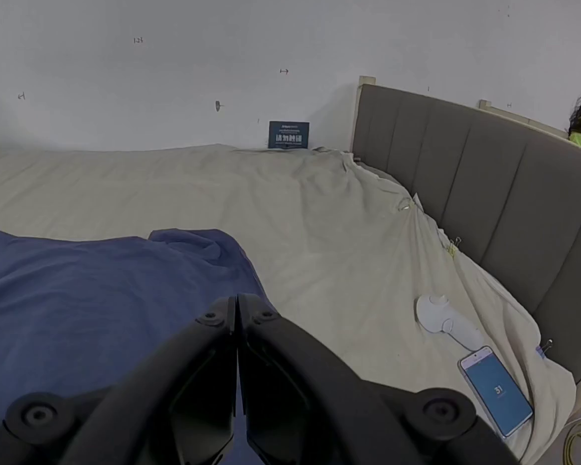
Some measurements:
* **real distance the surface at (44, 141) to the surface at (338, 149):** 142.1 cm
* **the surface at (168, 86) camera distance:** 96.1 cm
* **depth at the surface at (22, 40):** 64.5 cm
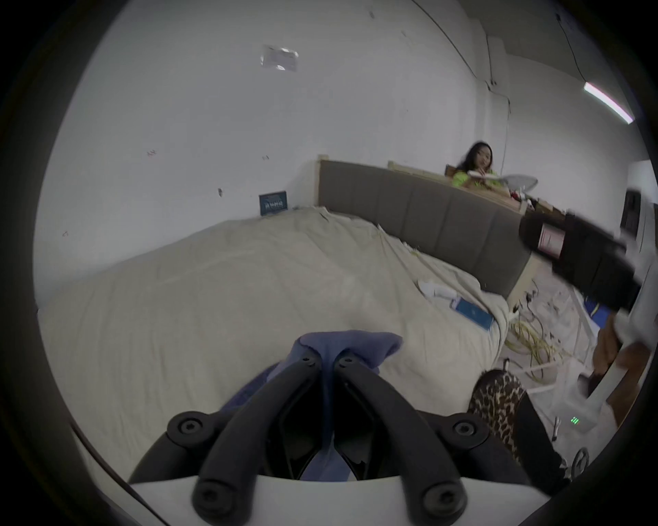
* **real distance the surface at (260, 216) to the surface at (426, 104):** 215.1 cm
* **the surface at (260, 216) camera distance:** 103.2 cm
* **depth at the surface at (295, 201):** 121.2 cm
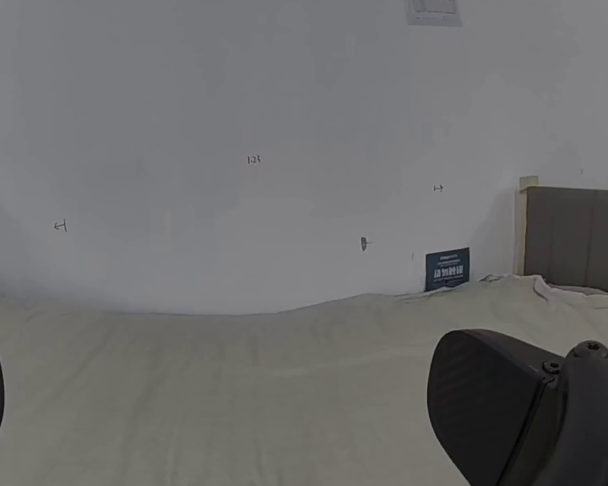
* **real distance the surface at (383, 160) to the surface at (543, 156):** 70.6 cm
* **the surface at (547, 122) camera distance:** 130.9 cm
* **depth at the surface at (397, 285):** 129.9 cm
